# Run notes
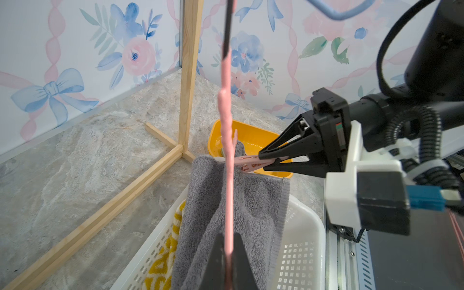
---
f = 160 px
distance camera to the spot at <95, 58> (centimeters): 45.4
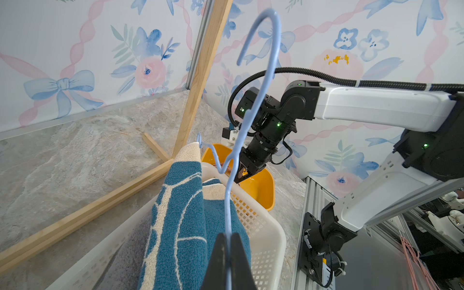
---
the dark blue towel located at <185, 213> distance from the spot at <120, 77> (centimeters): 53.9
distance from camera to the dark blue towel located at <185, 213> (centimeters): 20.3
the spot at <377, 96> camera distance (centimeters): 27.5
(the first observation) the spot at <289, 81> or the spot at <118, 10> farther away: spot at <289, 81>
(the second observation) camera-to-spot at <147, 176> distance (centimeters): 38.8
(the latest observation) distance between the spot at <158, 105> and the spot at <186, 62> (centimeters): 26.3
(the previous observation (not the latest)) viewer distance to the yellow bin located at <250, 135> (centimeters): 54.4
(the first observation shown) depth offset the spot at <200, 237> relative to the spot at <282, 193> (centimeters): -10.8
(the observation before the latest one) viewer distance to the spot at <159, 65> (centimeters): 68.1
